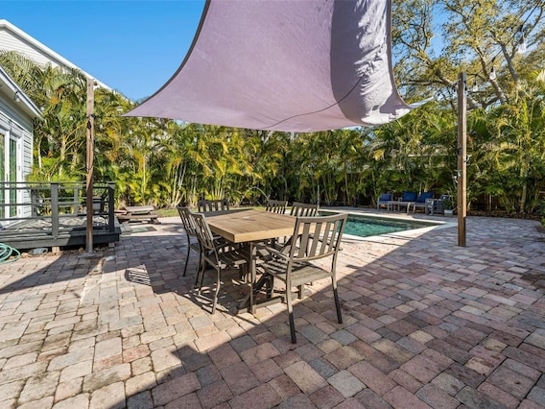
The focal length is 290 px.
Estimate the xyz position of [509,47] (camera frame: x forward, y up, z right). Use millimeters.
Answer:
(13893, 7615, 11484)

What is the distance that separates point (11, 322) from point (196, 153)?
32.2 ft

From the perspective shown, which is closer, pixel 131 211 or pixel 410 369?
pixel 410 369

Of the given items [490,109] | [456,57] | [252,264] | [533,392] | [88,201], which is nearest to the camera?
[533,392]

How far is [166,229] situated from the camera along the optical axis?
7.83 meters

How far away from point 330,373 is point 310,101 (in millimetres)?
3074

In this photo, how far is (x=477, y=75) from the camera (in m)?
12.8

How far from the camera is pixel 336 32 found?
7.89 ft

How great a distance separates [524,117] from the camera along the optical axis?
29.1ft

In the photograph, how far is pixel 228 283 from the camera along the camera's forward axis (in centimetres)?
368

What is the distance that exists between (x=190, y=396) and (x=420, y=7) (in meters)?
16.7

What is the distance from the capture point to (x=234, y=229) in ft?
9.70

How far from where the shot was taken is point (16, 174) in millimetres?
7531

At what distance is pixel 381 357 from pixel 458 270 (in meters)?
2.63

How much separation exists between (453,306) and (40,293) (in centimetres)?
451

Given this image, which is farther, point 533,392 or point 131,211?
point 131,211

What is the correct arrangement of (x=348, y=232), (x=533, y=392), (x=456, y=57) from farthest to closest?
(x=456, y=57) > (x=348, y=232) > (x=533, y=392)

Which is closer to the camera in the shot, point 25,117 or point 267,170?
point 25,117

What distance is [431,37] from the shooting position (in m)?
13.5

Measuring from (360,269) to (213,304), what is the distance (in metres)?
2.22

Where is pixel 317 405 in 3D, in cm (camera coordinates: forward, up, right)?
(165, -114, 26)

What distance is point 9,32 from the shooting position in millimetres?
15716

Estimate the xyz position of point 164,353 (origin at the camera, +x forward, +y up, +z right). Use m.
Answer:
(2.19, -1.11, -0.80)
